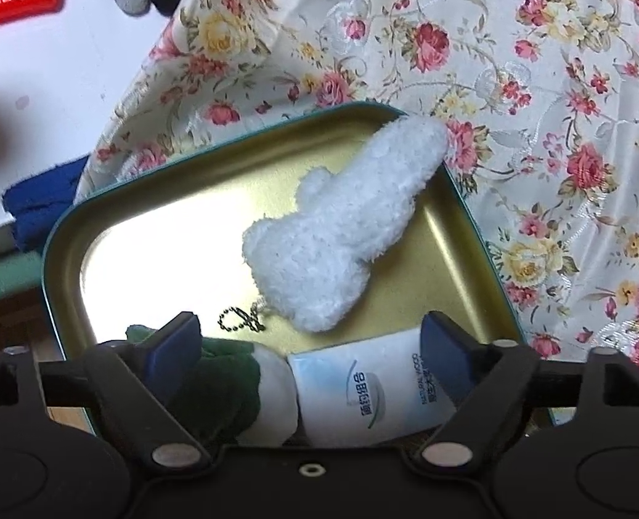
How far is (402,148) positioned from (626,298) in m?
0.132

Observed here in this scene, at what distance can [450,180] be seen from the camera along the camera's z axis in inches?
8.27

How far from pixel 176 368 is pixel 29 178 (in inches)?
6.62

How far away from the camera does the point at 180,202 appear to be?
0.221 m

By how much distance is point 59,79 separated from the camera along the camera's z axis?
22.9 centimetres

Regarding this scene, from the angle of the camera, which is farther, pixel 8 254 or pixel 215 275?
pixel 8 254

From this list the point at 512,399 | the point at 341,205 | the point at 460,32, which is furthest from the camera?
the point at 460,32

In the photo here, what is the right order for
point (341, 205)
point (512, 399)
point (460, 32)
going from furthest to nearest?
1. point (460, 32)
2. point (341, 205)
3. point (512, 399)

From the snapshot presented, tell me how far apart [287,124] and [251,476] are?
0.174 metres

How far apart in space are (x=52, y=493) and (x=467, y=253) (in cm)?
21.2

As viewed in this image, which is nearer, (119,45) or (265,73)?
(265,73)

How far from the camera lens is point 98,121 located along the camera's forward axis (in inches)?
9.03

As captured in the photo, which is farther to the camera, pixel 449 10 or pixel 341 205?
pixel 449 10

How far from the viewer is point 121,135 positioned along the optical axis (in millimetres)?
196

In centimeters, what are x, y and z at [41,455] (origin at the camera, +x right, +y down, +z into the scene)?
(-4.2, 3.1, 5.6)

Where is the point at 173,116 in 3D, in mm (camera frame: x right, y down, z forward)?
(-71, -68, 208)

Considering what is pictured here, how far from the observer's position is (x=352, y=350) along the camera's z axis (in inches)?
7.84

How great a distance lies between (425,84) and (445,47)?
0.023 meters

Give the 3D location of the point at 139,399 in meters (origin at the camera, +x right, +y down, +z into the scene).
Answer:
(-0.032, 0.026, 0.076)

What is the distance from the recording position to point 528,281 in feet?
0.687

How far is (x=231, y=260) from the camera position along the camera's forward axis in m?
0.223

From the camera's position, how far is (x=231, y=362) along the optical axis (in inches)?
6.60

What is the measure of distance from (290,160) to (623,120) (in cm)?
17.7
